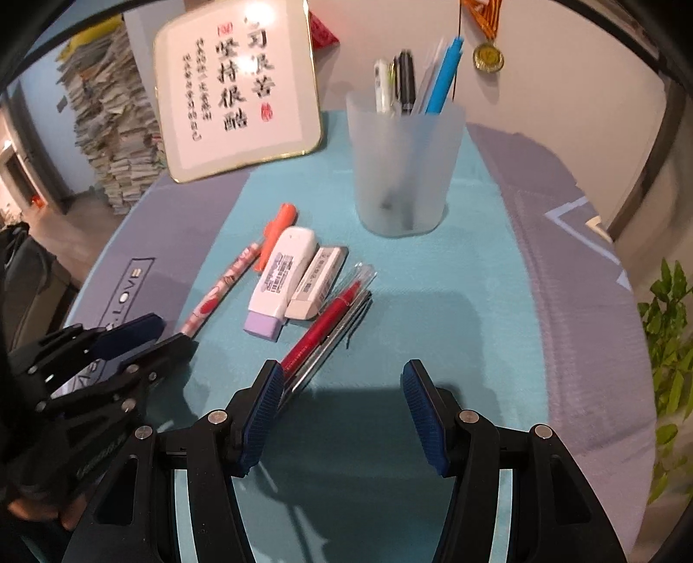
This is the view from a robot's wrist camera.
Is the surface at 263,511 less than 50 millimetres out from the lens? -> No.
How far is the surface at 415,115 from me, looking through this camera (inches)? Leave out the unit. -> 4
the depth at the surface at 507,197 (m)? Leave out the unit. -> 0.21
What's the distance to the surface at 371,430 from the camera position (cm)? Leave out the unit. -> 12
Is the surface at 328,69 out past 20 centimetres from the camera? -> Yes.
